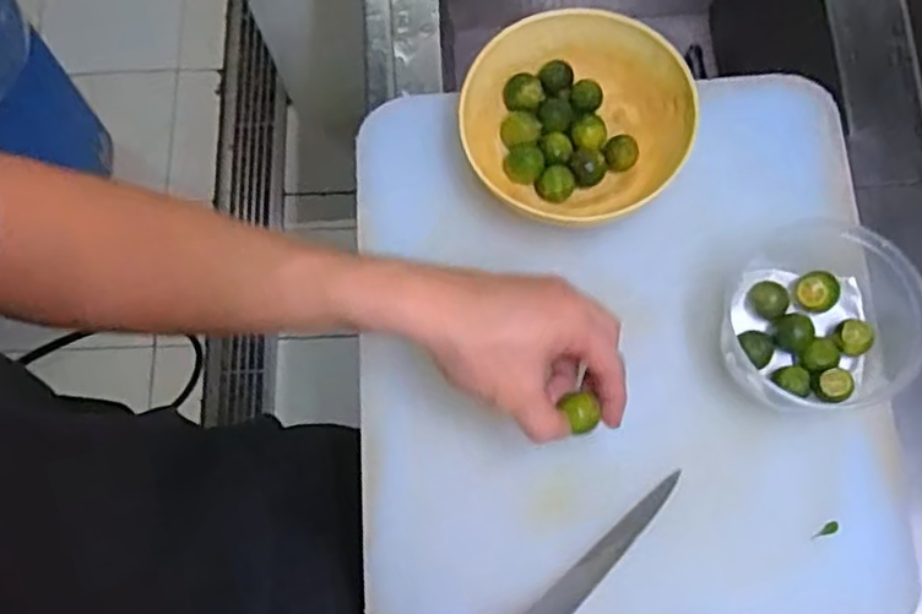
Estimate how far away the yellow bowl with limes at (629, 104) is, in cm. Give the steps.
Edge pixels: (456, 113), (700, 113)
Actual size ~ 16.4 cm
Apparent size = 700 - 456 = 244 px
Focal length ~ 770 px
Distance = focal length * actual size / apparent size = 770 * 16.4 / 244 = 51.8 cm
